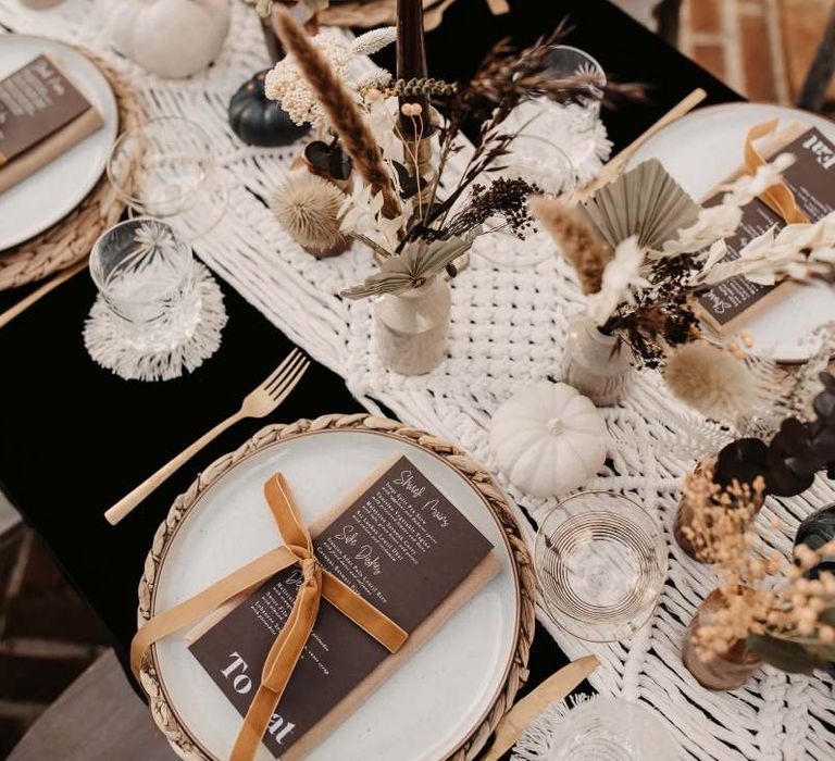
Question: What would you say the width of the wicker placemat located at (378, 426) is? Round it. Reply in plain English.
Answer: The wicker placemat located at (378, 426): about 30 centimetres.

Question: So how long's the gold fork? Round it. Reply in plain English.
Answer: Maybe 22 centimetres.

Question: I'm curious how wide the white dinner plate located at (420, 682) is. Round it. Reply in plain English.
Answer: Around 28 centimetres, I'd say.

Question: Next: overall length of the place card located at (381, 570). Round it. Reply in plain English.
Answer: Somewhere around 23 centimetres.

Question: How far are the wicker placemat located at (378, 426) and the place card located at (381, 570) from each other? Round it. Reply in plain English.
Answer: 13 centimetres or so.

